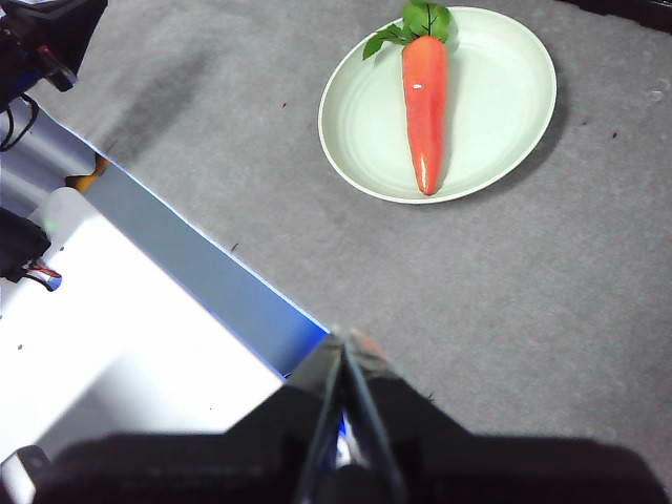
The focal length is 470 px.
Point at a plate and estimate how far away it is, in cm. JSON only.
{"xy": [500, 84], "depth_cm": 40.8}
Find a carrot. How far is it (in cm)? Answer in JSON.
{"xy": [423, 34], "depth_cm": 41.9}
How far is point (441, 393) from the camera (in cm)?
33.5
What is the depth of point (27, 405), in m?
0.45
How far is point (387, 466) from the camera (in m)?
0.08
